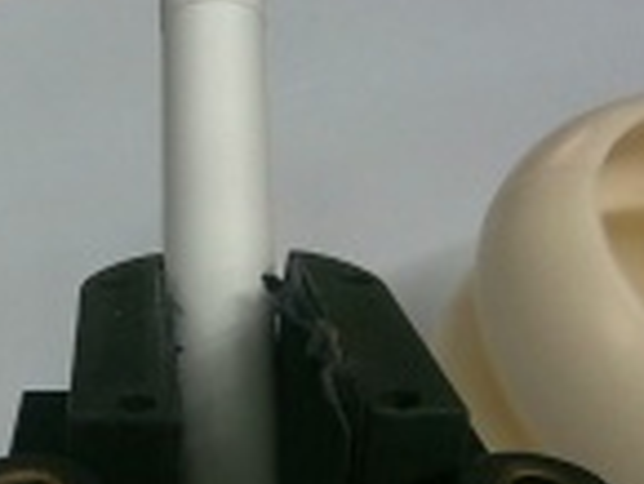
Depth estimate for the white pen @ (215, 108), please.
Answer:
roughly 9.5cm
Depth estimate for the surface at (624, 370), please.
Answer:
roughly 15.4cm
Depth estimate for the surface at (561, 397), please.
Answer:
roughly 16.0cm
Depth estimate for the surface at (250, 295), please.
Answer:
roughly 9.2cm
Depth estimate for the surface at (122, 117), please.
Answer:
roughly 31.0cm
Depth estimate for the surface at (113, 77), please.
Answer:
roughly 32.2cm
